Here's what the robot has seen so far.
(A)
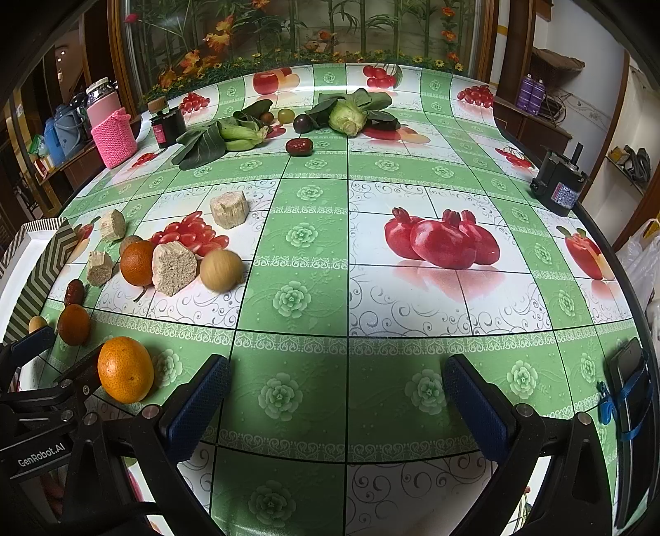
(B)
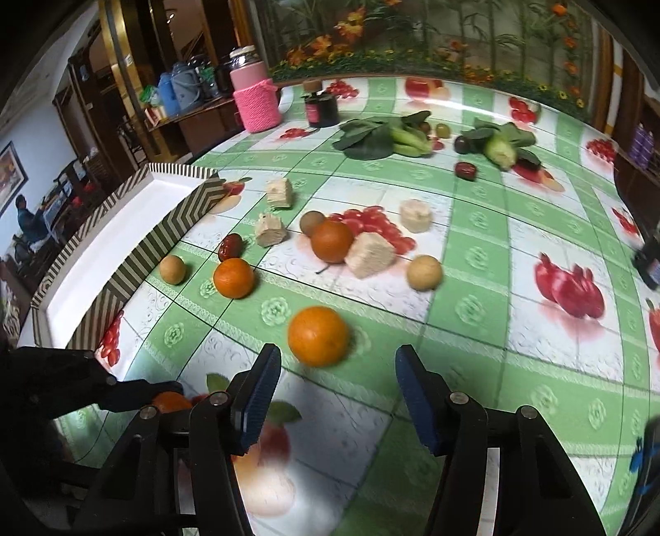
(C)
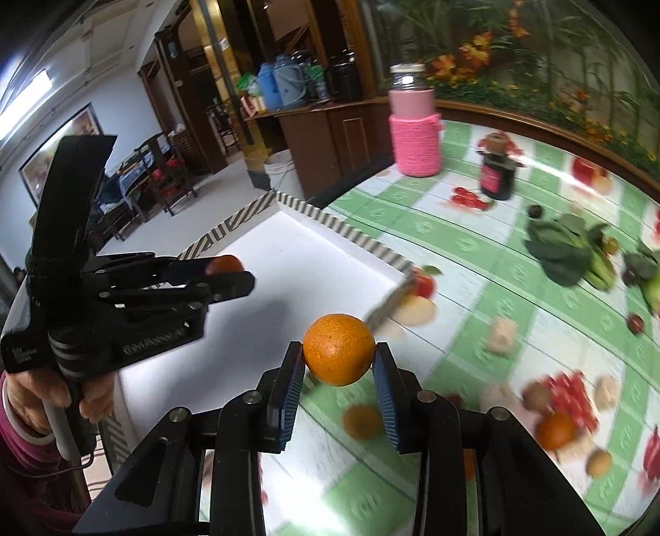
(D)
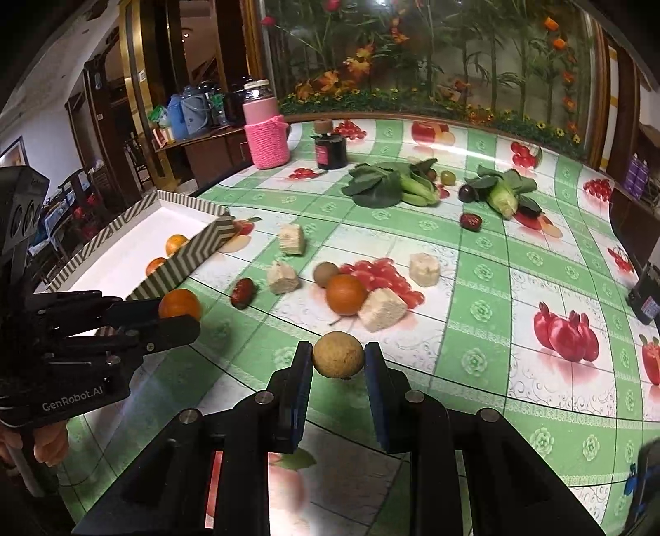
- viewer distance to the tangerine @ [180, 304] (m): 0.136
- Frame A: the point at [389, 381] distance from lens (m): 0.108
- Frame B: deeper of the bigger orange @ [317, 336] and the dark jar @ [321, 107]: dark jar
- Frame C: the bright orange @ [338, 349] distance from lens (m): 0.119
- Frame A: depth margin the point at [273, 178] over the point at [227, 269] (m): 0.083
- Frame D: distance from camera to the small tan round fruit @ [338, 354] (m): 0.106
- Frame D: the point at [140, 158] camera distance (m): 2.881
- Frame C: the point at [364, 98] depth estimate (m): 1.063
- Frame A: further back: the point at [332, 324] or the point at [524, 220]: point at [524, 220]
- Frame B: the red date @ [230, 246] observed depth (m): 0.195
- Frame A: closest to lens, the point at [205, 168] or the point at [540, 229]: point at [540, 229]
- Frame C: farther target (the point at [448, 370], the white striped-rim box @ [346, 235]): white striped-rim box @ [346, 235]
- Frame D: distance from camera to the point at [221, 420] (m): 0.069
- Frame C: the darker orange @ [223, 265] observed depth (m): 0.175
